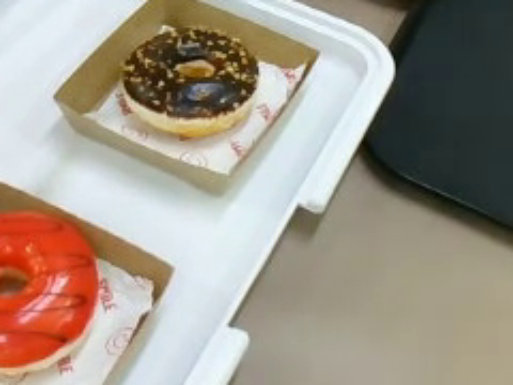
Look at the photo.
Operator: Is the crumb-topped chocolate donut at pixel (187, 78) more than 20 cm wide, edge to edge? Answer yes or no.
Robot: No
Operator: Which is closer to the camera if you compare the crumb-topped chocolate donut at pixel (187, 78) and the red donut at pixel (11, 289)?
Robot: The red donut
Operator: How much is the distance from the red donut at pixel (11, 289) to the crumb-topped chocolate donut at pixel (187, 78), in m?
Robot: ~0.198 m
